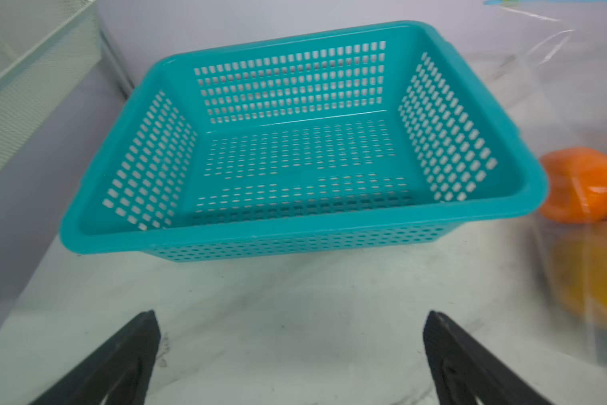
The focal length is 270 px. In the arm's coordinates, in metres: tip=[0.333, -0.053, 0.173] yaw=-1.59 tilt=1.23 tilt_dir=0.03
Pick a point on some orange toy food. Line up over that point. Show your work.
Orange toy food: pixel (586, 195)
Where the gripper would land: (320, 397)
Gap right in the image ~ 0.243 m
Gap up in the image ~ 0.118 m
Image right, in the arm's axes = (cos(yaw), sin(yaw)) = (cos(-1.59), sin(-1.59)) = (-0.019, -1.000)
Image up, in the arm's axes = (-sin(yaw), cos(yaw)) = (1.000, -0.019)
Move = gap right * image right + gap up * image up = 0.243 * (-0.019, -1.000) + 0.118 * (1.000, -0.019) = (0.113, -0.245) m
New position = tip + move = (0.333, -0.053) + (0.113, -0.245) = (0.446, -0.298) m
Distance to move = sqrt(0.113**2 + (-0.245)**2) = 0.270 m
Already lined up (within 0.02 m)? 0.270 >= 0.02, so no
